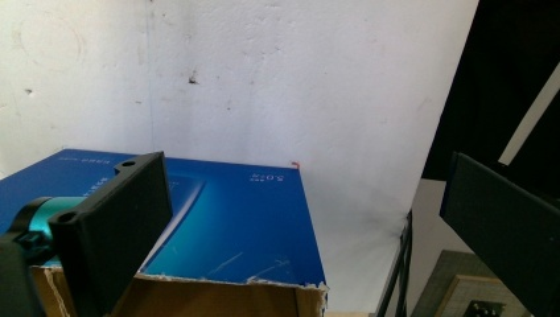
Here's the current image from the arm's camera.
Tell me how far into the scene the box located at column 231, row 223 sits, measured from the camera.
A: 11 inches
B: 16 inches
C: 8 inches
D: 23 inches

C

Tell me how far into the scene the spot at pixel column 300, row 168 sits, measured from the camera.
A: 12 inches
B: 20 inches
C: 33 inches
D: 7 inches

A

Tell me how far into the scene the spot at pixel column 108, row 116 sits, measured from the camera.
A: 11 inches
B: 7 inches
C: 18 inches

A

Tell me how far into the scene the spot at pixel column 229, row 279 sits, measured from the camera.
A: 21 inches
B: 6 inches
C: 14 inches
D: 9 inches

B

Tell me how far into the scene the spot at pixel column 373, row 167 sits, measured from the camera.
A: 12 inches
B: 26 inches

A

